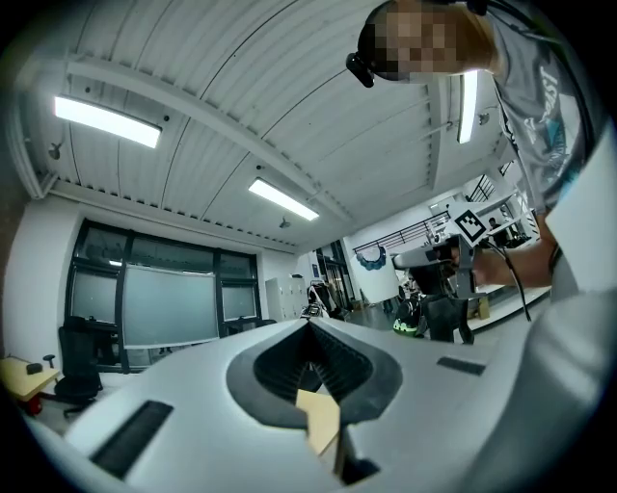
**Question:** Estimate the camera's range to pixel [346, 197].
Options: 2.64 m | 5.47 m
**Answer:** 2.64 m

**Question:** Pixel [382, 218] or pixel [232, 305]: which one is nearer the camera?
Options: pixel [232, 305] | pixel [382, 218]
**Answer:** pixel [232, 305]

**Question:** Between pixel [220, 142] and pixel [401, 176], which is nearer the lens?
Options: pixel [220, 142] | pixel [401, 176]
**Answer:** pixel [220, 142]

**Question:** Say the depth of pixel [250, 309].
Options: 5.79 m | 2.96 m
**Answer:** 2.96 m

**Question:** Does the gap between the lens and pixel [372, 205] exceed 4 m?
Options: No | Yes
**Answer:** No

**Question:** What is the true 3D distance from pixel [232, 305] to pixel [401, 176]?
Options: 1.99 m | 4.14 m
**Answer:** 4.14 m

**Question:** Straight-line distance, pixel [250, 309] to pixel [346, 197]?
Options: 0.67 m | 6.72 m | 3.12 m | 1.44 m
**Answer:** 3.12 m

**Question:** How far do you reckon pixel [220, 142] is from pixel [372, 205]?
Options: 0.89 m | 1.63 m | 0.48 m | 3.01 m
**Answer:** 3.01 m

